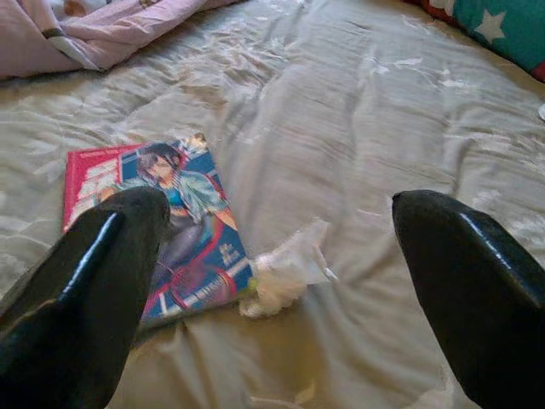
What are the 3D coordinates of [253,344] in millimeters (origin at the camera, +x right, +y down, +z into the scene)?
(-14, 110, 267)

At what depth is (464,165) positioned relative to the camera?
0.470m

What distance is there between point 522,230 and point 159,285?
1.340ft

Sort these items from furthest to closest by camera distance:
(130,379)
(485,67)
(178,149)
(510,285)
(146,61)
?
(485,67) → (146,61) → (178,149) → (130,379) → (510,285)

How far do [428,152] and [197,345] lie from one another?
39.6cm

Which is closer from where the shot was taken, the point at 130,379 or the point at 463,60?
the point at 130,379

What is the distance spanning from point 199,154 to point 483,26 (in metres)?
0.683

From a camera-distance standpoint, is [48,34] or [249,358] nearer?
[249,358]

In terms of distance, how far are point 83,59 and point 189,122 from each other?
0.174 m

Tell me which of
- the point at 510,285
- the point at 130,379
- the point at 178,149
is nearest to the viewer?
the point at 510,285

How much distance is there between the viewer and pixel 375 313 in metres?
0.299

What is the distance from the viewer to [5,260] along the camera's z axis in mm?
285

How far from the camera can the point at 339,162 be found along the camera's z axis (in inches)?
17.11

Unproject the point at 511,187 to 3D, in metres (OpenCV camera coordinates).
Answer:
(0.322, -0.023, 0.453)

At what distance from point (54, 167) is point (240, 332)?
267 mm

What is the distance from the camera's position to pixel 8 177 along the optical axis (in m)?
0.343

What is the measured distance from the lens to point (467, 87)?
2.026 ft

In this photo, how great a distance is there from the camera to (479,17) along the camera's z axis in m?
0.697

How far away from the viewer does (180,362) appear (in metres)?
0.253

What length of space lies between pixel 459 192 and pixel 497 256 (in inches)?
16.42

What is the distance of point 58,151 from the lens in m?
0.379

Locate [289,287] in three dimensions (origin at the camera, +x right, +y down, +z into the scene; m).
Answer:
(0.015, 0.070, 0.285)

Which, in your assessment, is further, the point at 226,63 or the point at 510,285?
the point at 226,63
